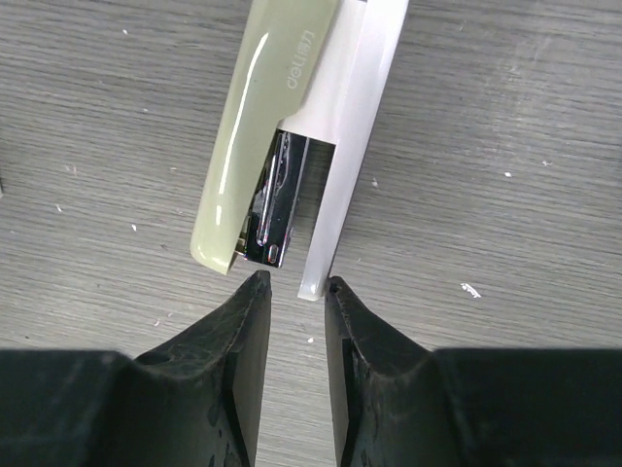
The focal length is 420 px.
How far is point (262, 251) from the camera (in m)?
0.142
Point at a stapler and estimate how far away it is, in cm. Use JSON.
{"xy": [318, 48], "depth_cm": 10.4}
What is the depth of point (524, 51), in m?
0.123
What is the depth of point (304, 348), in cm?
20.4
